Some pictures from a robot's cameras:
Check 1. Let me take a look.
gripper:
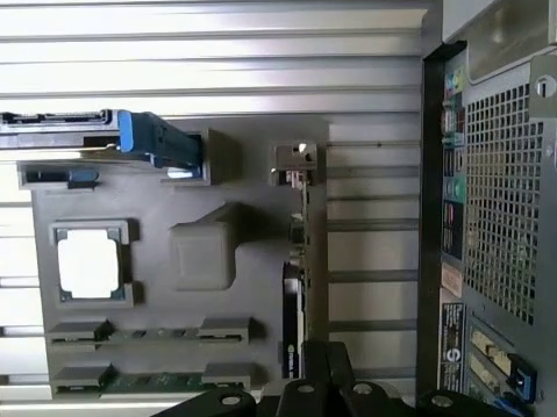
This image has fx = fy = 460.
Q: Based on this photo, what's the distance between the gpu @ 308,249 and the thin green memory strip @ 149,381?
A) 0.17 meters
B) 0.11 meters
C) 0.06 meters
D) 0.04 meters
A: A
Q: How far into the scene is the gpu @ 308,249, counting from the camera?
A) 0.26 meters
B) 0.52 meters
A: A
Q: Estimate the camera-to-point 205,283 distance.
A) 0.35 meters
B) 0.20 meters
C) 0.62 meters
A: B
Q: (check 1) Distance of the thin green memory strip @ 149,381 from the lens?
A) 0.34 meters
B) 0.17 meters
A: A
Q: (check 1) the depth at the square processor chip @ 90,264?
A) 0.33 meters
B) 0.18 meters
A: A
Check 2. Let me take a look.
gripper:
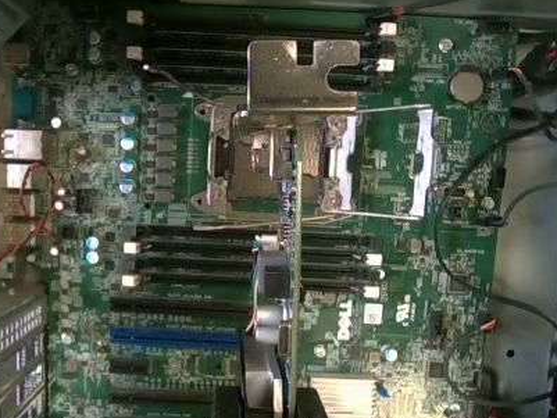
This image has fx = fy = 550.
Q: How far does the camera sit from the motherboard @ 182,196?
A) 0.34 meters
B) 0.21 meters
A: A
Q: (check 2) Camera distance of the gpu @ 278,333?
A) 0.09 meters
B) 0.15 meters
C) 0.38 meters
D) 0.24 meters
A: B
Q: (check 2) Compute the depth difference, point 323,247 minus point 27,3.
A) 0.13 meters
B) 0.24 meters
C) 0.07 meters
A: C
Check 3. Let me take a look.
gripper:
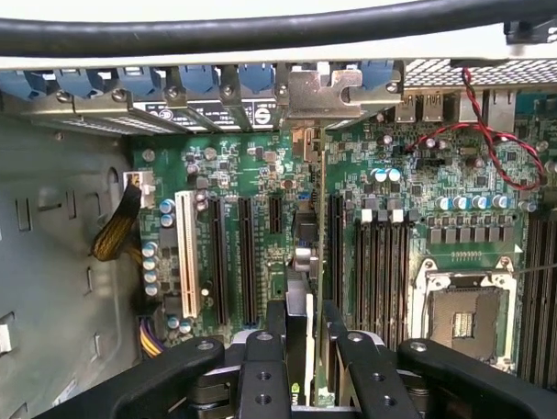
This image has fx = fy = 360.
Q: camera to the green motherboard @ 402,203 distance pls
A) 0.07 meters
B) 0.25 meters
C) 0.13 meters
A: B
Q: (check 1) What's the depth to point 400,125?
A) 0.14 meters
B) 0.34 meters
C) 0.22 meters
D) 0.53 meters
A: B
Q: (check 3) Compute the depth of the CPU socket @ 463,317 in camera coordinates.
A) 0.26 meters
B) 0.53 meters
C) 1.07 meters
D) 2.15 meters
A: A
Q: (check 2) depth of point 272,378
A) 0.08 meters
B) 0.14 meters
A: B
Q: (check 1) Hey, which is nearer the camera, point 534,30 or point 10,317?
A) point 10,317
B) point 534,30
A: B
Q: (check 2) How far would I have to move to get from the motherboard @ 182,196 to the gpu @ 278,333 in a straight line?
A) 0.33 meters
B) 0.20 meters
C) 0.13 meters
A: B
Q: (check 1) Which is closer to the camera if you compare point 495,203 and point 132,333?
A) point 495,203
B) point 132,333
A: A
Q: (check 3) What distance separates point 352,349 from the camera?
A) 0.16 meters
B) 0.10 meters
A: B
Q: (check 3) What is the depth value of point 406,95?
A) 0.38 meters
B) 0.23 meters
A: B
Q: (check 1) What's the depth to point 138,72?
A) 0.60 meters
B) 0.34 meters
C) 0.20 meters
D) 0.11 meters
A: B
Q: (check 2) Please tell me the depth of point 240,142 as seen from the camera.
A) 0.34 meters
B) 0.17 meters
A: A
